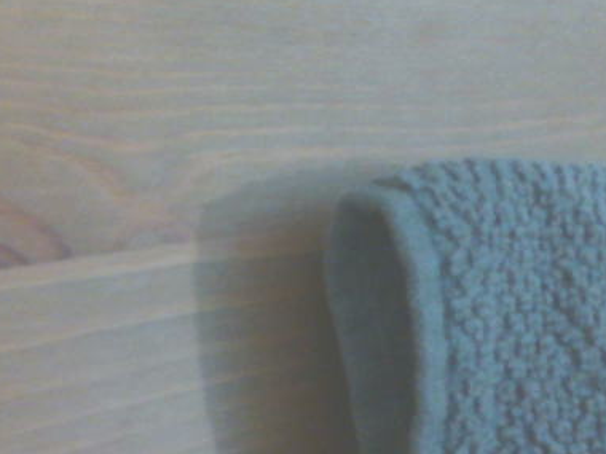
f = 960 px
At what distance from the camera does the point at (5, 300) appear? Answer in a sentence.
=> I'd say 137 mm.
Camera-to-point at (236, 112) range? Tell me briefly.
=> Approximately 167 mm.
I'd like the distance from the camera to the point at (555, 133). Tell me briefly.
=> About 219 mm.
